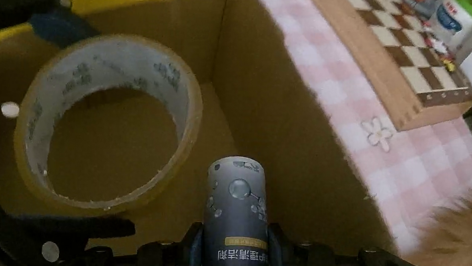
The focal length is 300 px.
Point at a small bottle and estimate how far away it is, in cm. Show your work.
Location: (234, 240)
Opposite edges: (203, 234), (266, 234)
Size in the image = 266 - 203 = 63 px
Actual size ≈ 2.7 cm
Distance = focal length · actual size / size in the image = 300 · 2.7 / 63 = 12.9 cm
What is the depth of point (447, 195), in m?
0.25
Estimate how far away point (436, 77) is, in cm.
26.4
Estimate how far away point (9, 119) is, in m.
0.20
